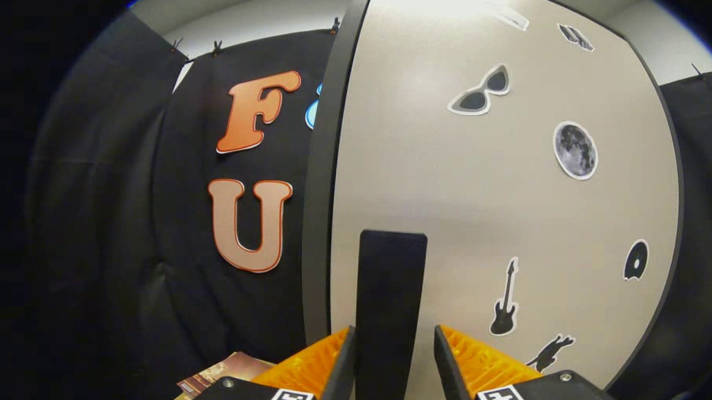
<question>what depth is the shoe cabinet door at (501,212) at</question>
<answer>13.7 cm.</answer>
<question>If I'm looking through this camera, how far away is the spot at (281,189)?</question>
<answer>63.3 cm.</answer>
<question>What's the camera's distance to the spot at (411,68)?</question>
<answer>14.7 cm.</answer>
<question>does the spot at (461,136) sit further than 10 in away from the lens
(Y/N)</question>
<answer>N.</answer>
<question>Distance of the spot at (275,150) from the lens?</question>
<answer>It's roughly 65.7 cm from the lens.</answer>
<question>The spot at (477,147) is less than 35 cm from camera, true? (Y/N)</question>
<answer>Y.</answer>
